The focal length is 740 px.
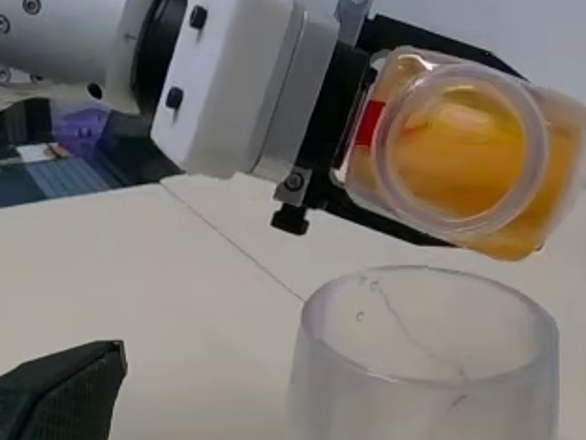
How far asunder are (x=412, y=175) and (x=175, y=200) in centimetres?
53.9

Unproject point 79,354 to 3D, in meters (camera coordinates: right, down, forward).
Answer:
(-0.027, 0.017, 0.093)

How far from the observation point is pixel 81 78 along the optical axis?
241 millimetres

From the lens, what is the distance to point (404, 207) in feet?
0.630

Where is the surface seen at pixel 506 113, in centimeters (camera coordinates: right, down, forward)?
(5.2, -2.6, 18.2)

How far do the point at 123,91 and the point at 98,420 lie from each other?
0.538 ft

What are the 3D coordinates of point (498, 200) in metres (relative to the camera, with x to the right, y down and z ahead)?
(0.050, -0.005, 0.183)

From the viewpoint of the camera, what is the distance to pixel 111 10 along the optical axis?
0.757ft

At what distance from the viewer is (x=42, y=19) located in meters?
0.236

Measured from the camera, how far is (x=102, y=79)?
23.8 centimetres

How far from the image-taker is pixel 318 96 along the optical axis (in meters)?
0.208

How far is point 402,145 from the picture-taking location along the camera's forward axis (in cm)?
18.7

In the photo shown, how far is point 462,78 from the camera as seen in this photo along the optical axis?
185mm

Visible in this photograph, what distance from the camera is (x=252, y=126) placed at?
20.0 centimetres
